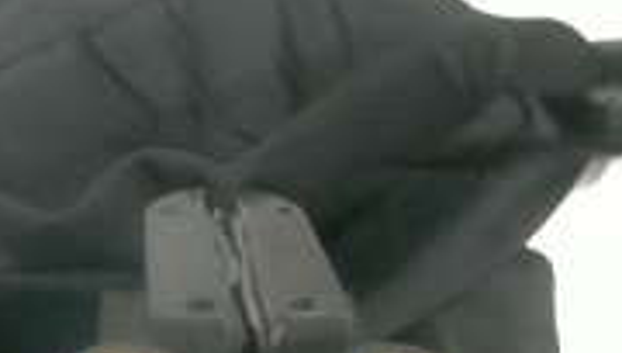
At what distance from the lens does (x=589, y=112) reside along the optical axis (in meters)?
0.288

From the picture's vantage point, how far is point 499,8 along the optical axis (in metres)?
0.392

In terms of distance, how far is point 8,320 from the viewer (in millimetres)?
137

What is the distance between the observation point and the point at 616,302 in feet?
1.001

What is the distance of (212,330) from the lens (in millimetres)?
80

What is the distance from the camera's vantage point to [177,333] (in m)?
0.080

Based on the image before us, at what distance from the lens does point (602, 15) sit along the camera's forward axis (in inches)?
17.92
